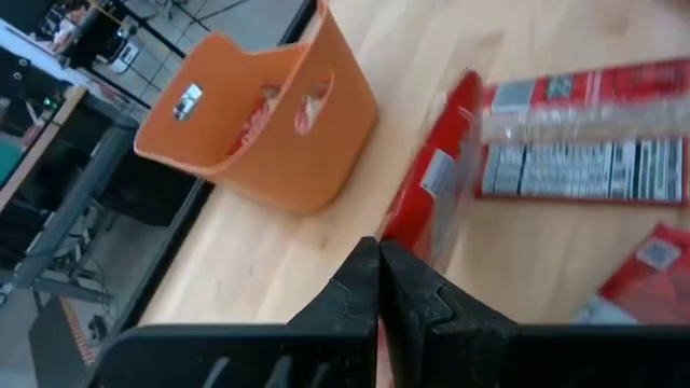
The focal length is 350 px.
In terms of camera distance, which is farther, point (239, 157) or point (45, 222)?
point (45, 222)

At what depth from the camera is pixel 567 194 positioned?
217mm

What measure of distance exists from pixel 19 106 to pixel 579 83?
2.948 m

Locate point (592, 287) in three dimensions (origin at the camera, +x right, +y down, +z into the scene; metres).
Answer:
(0.138, 0.051, 0.195)

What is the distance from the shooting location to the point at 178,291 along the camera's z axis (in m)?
0.436

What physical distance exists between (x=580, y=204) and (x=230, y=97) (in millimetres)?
436

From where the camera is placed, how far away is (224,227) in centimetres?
44.3

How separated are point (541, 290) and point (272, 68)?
15.19 inches

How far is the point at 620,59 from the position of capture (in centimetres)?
24.6

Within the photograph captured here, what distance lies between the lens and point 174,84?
0.448m

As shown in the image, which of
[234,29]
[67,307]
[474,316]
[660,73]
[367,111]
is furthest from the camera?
[234,29]

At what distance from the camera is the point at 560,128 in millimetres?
236

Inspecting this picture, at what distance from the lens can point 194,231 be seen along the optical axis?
0.482 m

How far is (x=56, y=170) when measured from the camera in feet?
7.561

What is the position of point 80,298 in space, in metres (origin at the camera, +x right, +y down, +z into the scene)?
(-1.810, 0.682, 2.338)

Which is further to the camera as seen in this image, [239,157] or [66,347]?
[66,347]

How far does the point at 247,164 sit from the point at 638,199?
248 mm
